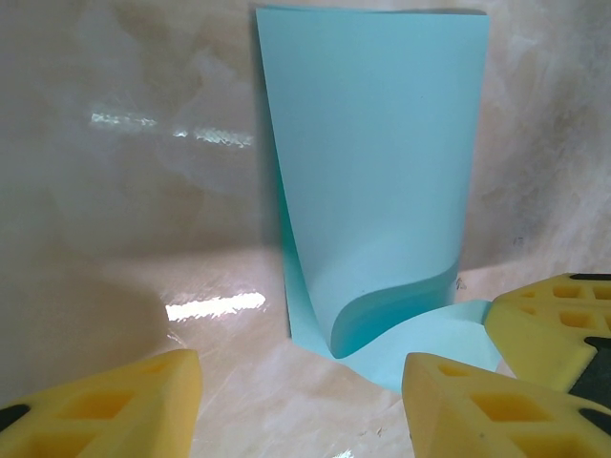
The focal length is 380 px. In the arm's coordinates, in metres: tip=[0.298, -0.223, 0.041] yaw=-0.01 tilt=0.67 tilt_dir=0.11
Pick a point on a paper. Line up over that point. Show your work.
Paper: pixel (374, 91)
Going straight down, the gripper lands at: (247, 319)
Error right in the picture ≈ 0.046 m
Error up in the picture ≈ 0.064 m
Picture right, in the arm's axes = (cos(yaw), sin(yaw)) = (cos(-0.01), sin(-0.01)) = (1.000, -0.010)
Picture up, in the arm's axes = (-sin(yaw), cos(yaw)) = (0.010, 1.000)
Move = error right × picture right + error up × picture up = 0.046 × (1.000, -0.010) + 0.064 × (0.010, 1.000) = (0.047, 0.064) m
Target = tip + move = (0.298, -0.223) + (0.047, 0.064) = (0.345, -0.159) m
Distance to move = √(0.047² + 0.064²) = 0.079 m
Lined up to begin with (within 0.02 m)? 0.079 ≥ 0.02, so no
